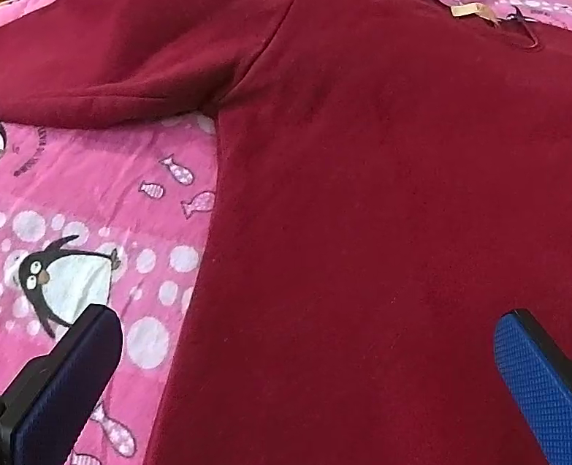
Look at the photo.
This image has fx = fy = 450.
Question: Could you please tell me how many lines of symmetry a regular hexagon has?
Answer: A regular hexagon has six lines of symmetry.

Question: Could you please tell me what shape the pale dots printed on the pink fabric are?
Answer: Round, like circles

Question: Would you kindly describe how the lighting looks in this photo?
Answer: Fairly even, without harsh shadows

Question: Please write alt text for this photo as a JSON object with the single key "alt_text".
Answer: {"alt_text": "A dark red long-sleeved garment laid out on pink fabric printed with penguins, fish and pale dots, with two gripper fingers at the lower edges."}

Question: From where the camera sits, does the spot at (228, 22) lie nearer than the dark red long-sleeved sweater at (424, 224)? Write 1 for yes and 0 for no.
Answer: 0

